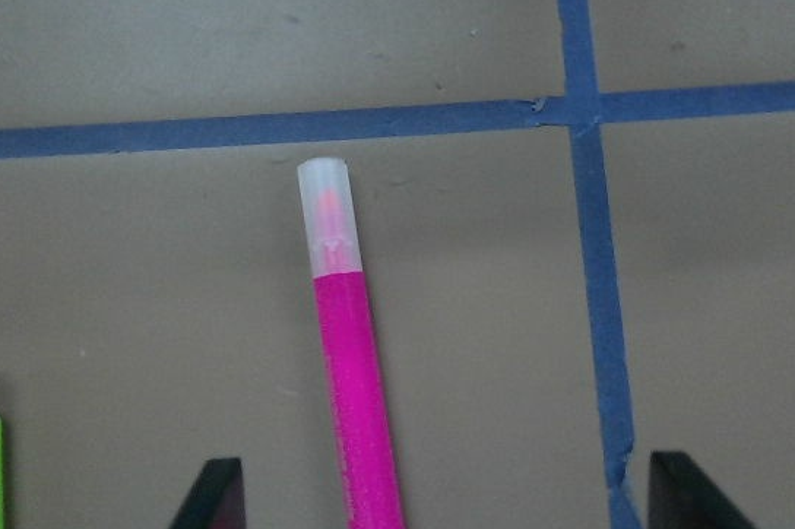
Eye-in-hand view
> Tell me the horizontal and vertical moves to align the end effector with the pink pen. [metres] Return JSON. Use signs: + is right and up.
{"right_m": -0.022, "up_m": 0.003}
